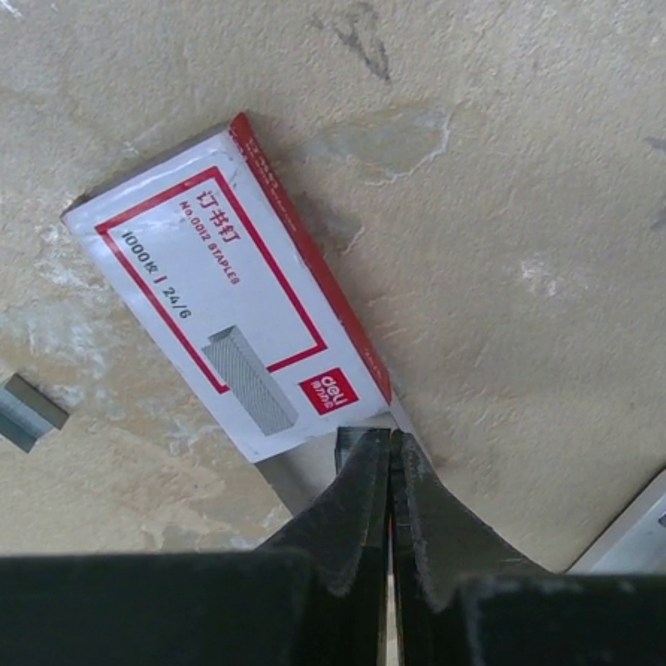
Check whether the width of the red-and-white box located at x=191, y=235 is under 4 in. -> yes
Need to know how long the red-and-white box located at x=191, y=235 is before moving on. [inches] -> 2.6 in
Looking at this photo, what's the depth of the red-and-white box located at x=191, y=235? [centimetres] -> 12.1 cm
